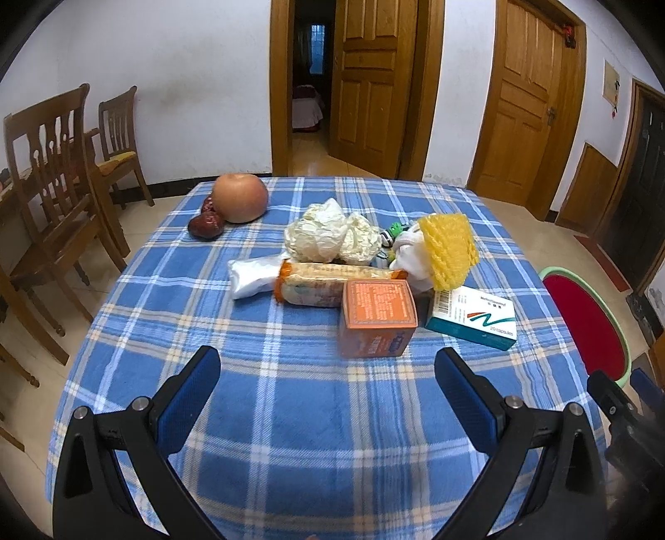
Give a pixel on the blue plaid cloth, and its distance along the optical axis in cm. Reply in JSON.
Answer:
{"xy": [291, 395], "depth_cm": 16.6}

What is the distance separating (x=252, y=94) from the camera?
1172 millimetres

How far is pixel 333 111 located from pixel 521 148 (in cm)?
165.9

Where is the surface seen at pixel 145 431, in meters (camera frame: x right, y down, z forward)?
(-0.052, 0.044, 0.048)

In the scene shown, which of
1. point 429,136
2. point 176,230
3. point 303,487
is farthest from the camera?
point 429,136

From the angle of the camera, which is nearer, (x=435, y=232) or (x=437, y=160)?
(x=435, y=232)

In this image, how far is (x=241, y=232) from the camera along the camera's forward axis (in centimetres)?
30.7

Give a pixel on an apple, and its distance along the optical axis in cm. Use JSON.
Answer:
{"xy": [240, 197], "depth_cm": 28.9}

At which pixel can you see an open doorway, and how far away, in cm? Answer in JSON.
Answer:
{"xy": [307, 95], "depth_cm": 289.1}

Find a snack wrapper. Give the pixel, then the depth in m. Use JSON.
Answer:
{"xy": [320, 282], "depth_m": 0.196}

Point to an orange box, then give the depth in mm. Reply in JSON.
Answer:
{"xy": [377, 317], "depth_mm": 166}

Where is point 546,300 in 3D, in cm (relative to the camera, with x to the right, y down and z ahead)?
(27.4, 3.3, 23.4)

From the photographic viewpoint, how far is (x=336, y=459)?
0.132 metres

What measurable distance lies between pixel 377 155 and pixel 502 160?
41.48 inches

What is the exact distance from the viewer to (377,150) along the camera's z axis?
1791 mm

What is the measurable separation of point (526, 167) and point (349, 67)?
1.705 meters

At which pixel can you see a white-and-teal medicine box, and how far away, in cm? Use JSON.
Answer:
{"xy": [474, 317], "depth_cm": 19.7}

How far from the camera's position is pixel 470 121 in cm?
123.1

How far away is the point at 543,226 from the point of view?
1.599 meters

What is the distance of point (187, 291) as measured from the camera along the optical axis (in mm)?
232

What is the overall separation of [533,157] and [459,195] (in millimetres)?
2050

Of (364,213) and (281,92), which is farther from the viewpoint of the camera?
(281,92)

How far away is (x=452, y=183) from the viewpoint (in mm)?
1560
